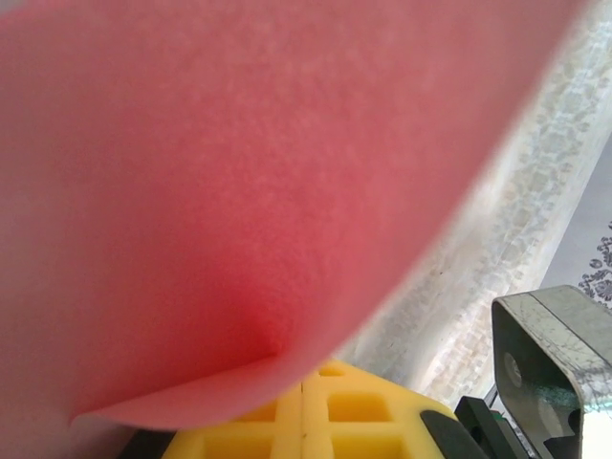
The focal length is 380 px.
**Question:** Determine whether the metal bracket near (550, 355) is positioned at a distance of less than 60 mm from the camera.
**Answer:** nope

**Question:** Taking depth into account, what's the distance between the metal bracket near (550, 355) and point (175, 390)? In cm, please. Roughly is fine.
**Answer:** 8 cm

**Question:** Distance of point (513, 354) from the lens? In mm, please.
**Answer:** 103 mm

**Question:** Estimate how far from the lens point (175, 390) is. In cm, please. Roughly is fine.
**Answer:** 7 cm

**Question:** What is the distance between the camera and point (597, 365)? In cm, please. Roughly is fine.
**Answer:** 8 cm

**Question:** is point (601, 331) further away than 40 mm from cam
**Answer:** yep

